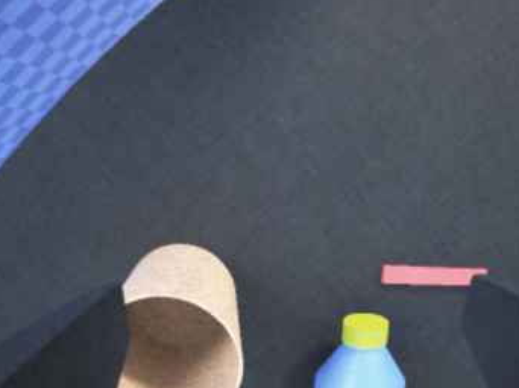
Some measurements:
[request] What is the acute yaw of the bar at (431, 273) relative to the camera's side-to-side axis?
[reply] approximately 5 degrees
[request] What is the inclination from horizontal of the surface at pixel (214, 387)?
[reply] approximately 90 degrees
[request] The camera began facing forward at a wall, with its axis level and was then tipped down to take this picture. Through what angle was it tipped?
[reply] approximately 82 degrees
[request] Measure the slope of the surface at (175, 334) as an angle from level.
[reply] approximately 0 degrees
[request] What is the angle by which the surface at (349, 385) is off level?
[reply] approximately 46 degrees
